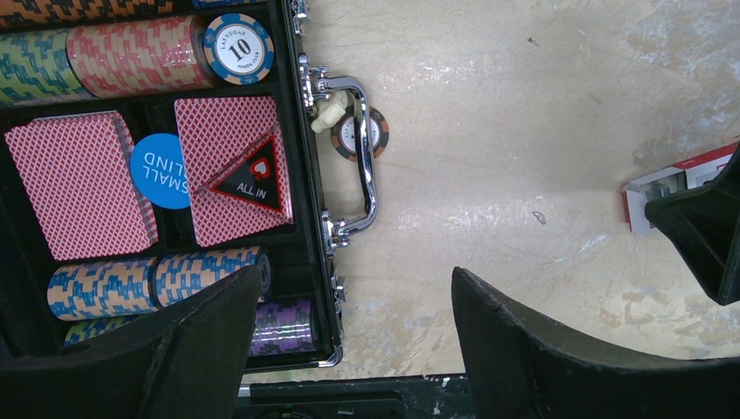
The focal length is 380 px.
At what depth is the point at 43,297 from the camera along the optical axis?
248 mm

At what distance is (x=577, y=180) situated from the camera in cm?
27.7

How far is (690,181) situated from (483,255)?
0.504 ft

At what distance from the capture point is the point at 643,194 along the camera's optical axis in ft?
0.883

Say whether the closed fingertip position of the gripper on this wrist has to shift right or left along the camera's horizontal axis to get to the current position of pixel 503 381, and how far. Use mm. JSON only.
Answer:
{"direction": "right", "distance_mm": 39}

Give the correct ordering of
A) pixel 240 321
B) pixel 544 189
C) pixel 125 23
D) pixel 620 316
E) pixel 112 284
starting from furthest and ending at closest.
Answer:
pixel 620 316 > pixel 544 189 > pixel 112 284 > pixel 125 23 > pixel 240 321

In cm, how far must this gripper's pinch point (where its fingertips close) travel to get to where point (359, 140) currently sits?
12.7

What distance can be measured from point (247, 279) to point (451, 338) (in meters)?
0.231

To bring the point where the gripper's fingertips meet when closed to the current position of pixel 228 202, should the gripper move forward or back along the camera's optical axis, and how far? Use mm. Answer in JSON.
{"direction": "forward", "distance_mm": 87}

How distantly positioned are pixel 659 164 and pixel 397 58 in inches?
8.24

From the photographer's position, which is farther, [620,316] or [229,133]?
[620,316]

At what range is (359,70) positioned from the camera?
0.251 meters

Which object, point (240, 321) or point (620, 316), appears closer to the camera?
point (240, 321)

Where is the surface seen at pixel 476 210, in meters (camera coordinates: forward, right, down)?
(0.283, 0.076, -0.001)

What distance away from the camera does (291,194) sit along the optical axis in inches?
10.32

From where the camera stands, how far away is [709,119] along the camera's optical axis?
10.49 inches

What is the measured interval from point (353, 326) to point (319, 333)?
50mm

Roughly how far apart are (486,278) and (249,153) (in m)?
0.202

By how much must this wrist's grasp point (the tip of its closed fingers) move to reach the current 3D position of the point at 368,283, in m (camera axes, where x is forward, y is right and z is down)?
(0.150, 0.002, 0.032)

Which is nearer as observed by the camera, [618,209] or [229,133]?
[229,133]

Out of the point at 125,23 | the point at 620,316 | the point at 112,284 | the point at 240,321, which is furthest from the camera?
the point at 620,316

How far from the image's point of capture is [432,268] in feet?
0.972

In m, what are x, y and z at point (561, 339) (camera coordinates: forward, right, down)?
(0.080, 0.040, 0.027)

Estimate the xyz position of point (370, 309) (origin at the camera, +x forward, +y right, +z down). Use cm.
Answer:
(30.6, -0.4, 7.9)

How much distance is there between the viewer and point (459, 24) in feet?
0.801

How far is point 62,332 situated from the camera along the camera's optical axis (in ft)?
0.845

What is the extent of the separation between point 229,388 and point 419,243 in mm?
195
